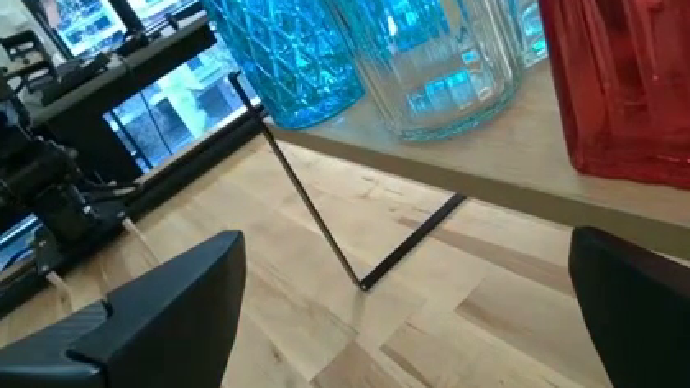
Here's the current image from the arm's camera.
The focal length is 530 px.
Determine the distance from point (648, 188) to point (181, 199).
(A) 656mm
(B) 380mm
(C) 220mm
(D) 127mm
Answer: A
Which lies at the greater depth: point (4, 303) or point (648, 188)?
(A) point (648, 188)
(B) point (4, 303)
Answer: B
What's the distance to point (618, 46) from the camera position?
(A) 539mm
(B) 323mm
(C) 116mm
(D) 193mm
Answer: C
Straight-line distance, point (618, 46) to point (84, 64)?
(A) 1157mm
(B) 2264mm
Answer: A
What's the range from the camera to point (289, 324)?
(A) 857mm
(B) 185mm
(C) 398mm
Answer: C
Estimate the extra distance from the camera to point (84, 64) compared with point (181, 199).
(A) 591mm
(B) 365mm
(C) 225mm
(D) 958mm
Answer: B
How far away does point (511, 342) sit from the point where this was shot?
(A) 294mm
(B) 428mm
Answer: A
